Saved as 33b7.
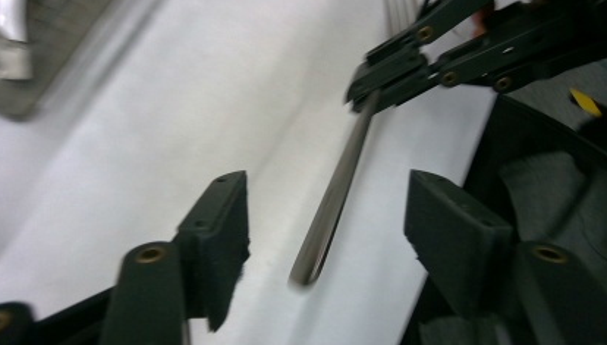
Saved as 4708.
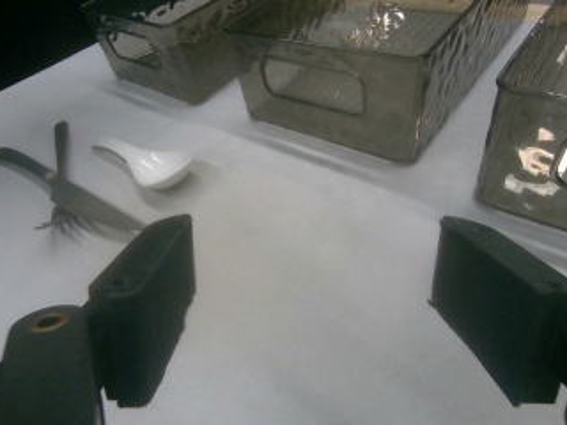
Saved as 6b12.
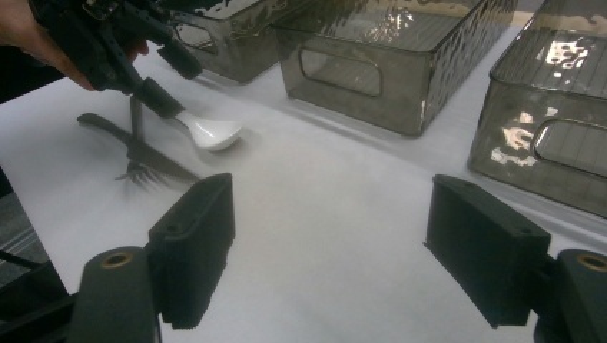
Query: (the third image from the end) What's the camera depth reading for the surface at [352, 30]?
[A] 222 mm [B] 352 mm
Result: [A]
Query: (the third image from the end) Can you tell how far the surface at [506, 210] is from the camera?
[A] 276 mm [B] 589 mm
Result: [A]
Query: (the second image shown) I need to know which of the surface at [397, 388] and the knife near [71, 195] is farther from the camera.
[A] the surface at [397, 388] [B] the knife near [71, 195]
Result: [B]
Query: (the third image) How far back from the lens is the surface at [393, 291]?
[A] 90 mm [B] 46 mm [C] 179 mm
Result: [C]
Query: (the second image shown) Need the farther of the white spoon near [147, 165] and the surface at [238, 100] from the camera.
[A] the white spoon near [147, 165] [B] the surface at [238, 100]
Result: [B]
